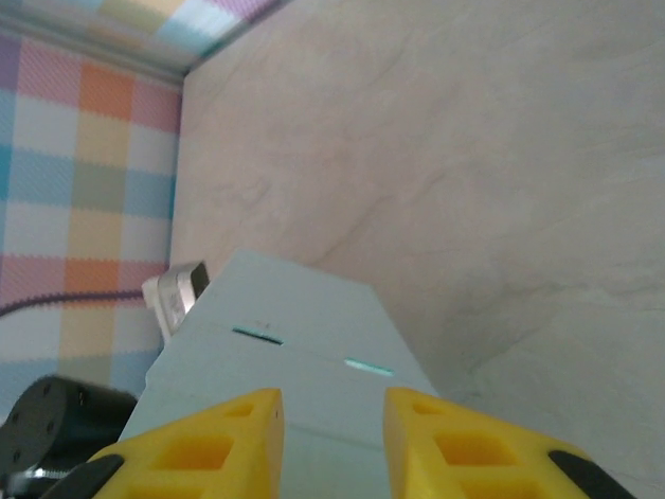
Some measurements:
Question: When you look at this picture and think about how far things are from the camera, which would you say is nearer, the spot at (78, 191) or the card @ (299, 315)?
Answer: the card @ (299, 315)

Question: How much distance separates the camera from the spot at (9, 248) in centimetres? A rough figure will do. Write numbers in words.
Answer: sixty-six centimetres

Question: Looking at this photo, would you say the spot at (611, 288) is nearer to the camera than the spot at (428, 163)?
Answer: yes

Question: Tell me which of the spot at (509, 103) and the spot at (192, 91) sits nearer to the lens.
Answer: the spot at (509, 103)

